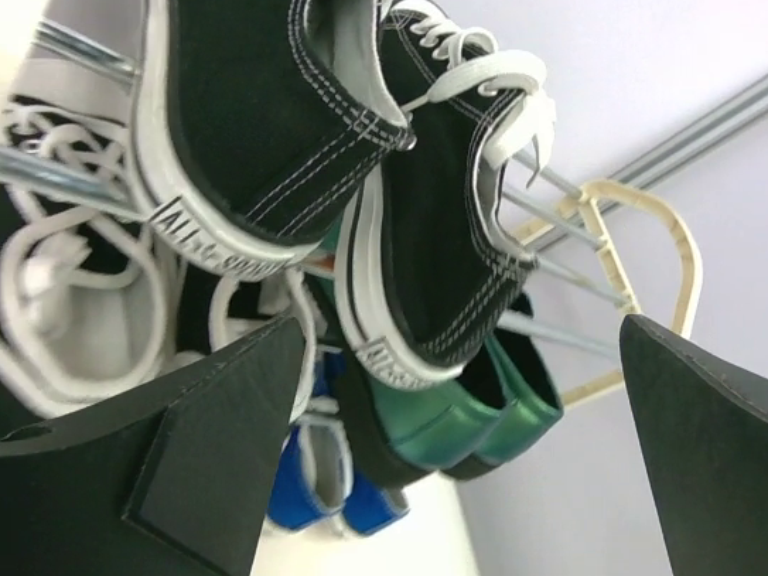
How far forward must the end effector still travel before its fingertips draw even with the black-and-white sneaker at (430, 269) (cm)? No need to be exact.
~4 centimetres
